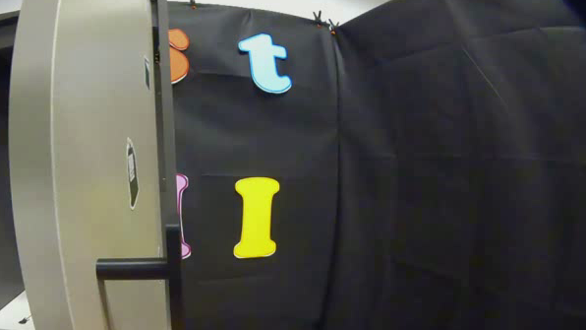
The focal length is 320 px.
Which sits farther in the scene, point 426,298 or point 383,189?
point 383,189

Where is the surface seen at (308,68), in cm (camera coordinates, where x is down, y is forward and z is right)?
(-18.8, 53.3, 3.8)

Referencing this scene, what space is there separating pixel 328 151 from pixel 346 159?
0.033 meters

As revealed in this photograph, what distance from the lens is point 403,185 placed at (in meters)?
0.423

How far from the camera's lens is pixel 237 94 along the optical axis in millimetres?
463

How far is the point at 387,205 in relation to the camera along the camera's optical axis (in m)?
0.446

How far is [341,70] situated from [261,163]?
0.839 ft

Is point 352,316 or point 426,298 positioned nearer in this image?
point 426,298

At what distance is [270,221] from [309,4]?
495 millimetres

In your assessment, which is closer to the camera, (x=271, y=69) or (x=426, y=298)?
(x=426, y=298)

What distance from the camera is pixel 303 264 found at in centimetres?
49.5

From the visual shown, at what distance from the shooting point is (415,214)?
398 mm

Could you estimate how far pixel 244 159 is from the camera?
0.459 metres

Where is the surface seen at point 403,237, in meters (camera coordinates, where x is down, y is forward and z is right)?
(0.103, 0.411, 0.160)

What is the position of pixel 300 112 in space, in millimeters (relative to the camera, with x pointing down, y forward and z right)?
(-95, 512, 16)

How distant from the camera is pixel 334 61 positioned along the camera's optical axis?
0.565 metres

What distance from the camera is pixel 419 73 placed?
15.56 inches

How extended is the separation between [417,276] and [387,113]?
9.96 inches

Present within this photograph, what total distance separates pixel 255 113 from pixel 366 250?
0.287m

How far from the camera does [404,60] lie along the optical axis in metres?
0.418

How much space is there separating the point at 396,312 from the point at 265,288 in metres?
0.213
